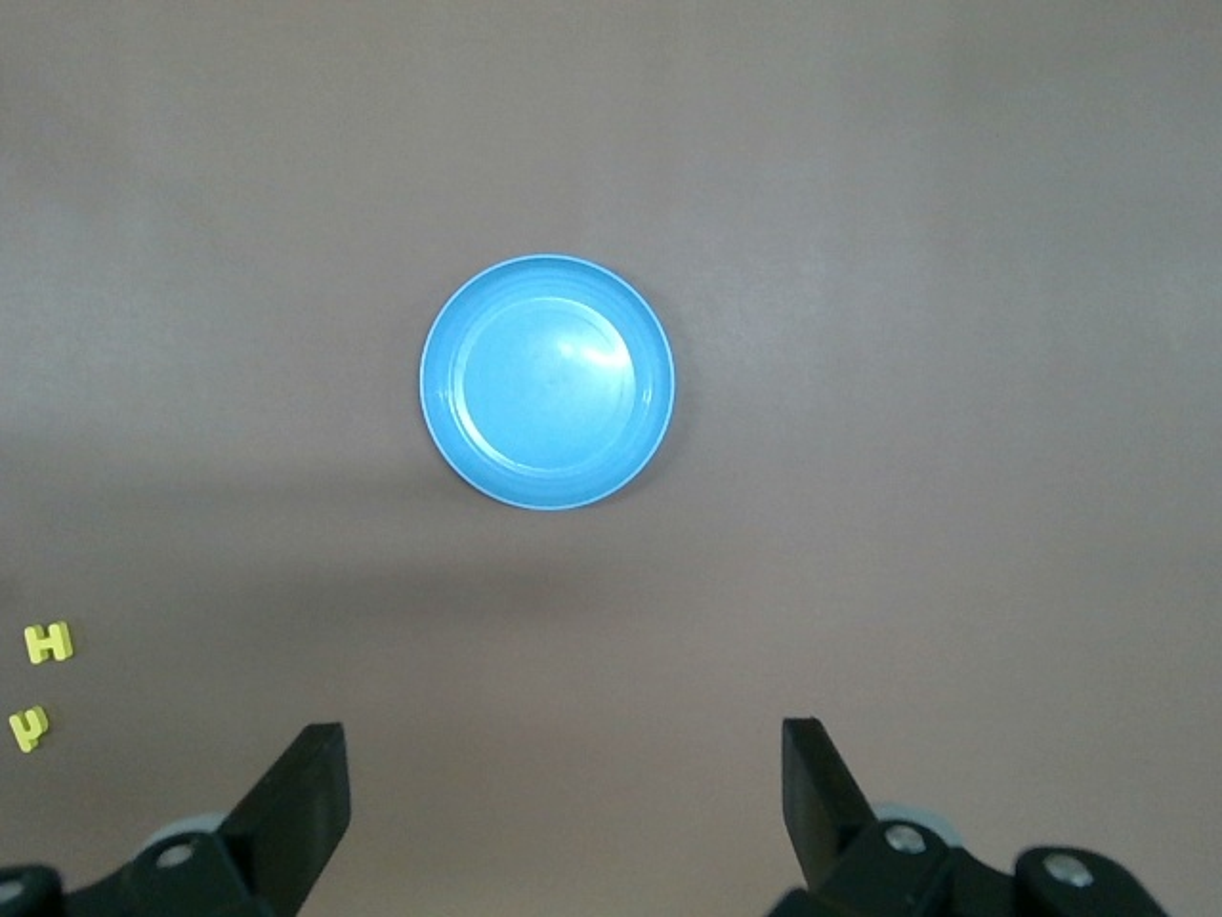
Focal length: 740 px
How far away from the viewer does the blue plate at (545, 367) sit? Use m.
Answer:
0.592 m
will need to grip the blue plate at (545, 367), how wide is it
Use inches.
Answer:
7.7 in
